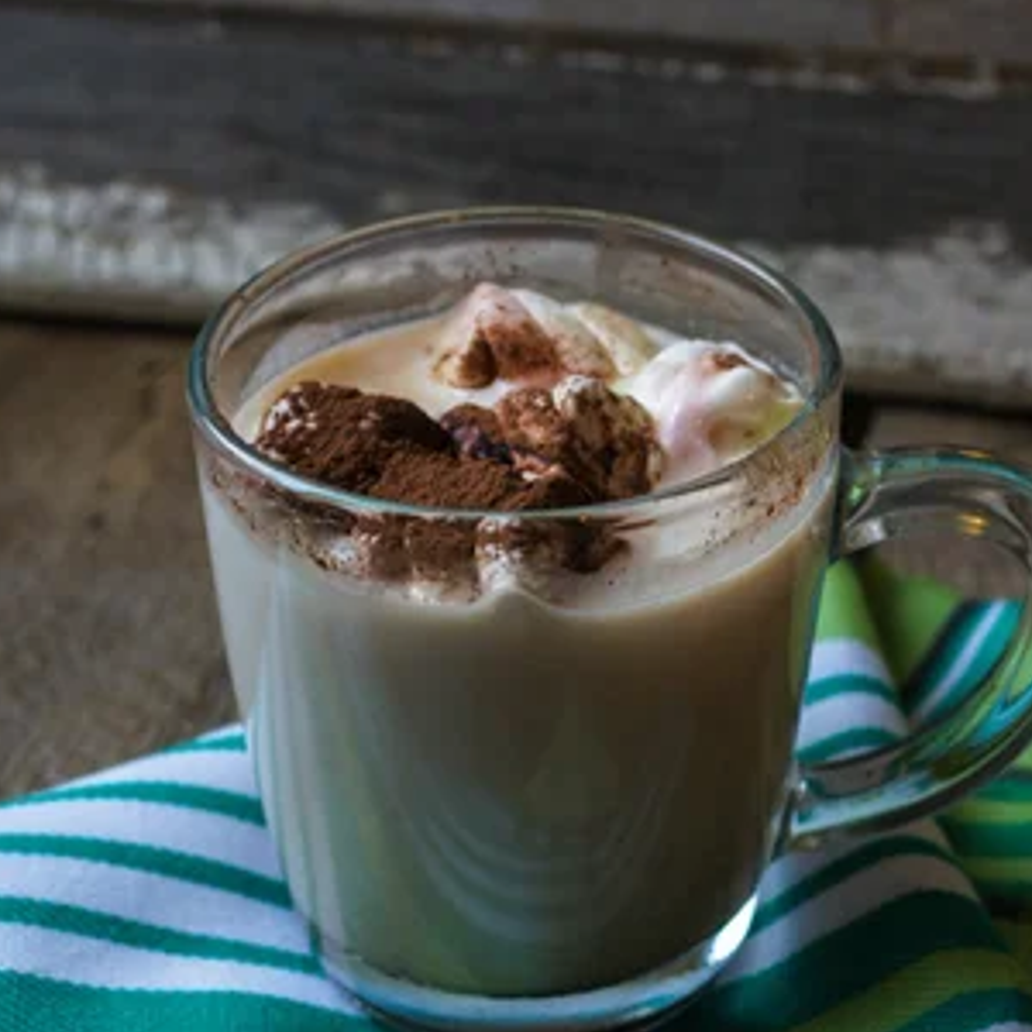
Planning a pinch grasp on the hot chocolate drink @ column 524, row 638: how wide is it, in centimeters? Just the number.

7.3

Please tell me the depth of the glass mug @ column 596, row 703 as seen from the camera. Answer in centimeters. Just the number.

42.6

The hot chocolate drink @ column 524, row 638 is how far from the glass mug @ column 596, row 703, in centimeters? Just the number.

1.5

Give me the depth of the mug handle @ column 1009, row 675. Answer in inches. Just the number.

18.7

